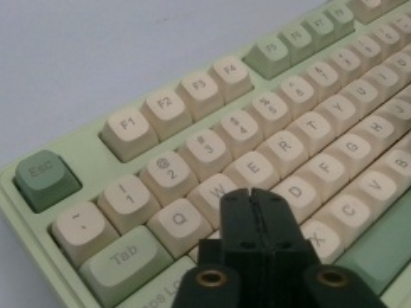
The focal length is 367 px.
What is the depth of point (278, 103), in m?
0.165
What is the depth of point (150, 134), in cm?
15.2
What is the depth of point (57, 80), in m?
0.220
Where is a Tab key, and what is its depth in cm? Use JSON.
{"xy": [123, 258], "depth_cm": 12.2}
